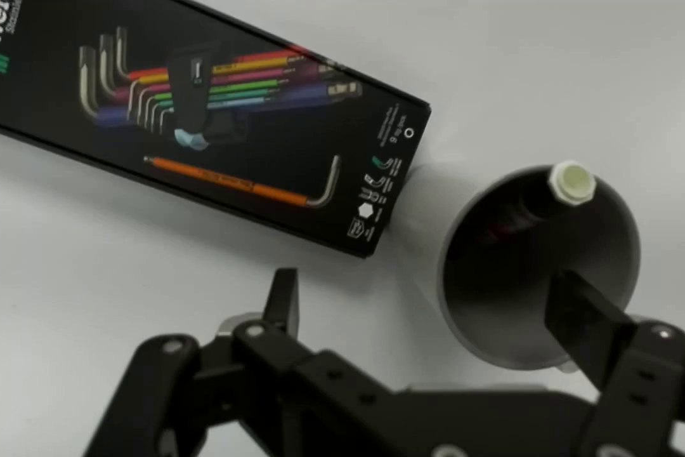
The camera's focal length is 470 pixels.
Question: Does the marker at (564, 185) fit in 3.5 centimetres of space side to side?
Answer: yes

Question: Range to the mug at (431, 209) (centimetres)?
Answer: 20.5 centimetres

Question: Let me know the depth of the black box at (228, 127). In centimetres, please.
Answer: 24.4 centimetres

